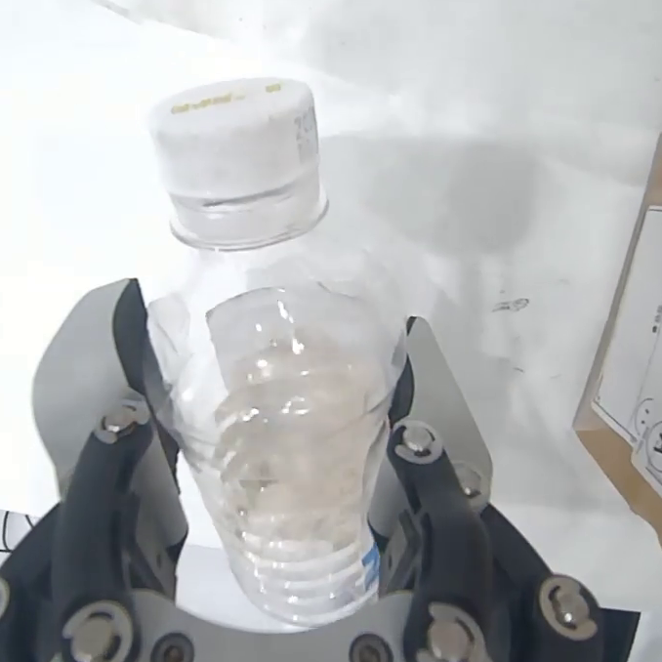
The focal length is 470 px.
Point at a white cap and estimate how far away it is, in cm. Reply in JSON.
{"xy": [240, 133], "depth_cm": 7.9}
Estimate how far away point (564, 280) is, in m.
0.172
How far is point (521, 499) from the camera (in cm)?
20.9
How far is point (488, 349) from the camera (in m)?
0.186
